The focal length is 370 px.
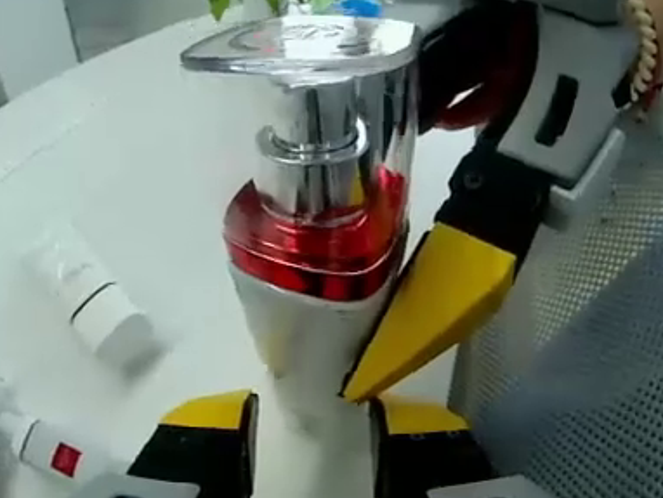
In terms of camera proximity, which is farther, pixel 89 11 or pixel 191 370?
pixel 89 11

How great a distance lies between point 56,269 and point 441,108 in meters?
0.26

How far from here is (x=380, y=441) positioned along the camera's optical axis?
0.09 meters

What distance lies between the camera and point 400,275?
0.08m

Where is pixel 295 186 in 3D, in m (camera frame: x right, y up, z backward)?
(-0.006, 0.011, -0.064)

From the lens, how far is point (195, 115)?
442mm

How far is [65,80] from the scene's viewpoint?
2.458 ft

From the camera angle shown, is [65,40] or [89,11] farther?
[89,11]

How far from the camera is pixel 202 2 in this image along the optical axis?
2.31m

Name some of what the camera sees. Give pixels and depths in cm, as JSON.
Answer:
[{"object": "tall pump bottle", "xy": [320, 216], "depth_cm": 6.7}, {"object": "tubes", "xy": [91, 297], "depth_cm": 18.1}]

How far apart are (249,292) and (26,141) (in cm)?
65.2

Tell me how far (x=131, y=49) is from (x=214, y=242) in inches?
42.64

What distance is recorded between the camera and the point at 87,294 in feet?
0.60

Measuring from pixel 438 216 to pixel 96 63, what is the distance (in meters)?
1.21

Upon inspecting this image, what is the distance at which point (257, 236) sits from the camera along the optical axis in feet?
0.23

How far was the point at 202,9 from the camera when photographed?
235.0 centimetres

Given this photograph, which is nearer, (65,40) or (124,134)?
(124,134)

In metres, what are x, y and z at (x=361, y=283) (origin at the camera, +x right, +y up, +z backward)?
(0.006, -0.007, -0.071)
